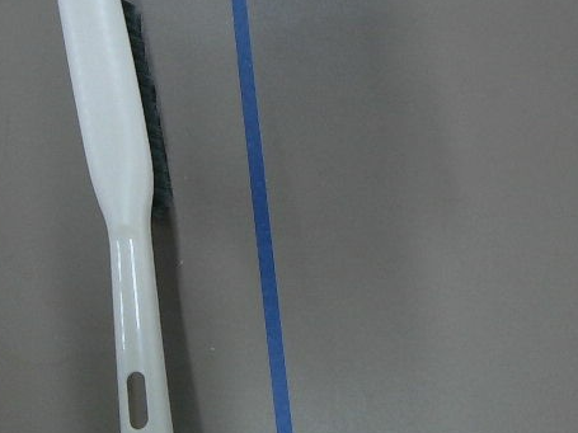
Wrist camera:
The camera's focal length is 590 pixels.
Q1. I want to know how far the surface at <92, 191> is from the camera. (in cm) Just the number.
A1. 39.6

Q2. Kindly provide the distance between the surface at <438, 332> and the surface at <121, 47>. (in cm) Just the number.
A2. 26.5

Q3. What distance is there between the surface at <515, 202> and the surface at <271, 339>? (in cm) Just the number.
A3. 18.1

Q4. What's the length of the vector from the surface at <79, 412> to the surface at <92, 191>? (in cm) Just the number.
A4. 14.5

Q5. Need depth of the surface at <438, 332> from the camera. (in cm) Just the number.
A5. 37.8

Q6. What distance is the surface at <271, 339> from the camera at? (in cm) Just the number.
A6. 38.4

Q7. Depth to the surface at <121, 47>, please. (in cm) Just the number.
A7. 34.8

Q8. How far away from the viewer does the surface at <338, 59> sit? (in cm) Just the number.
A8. 39.4

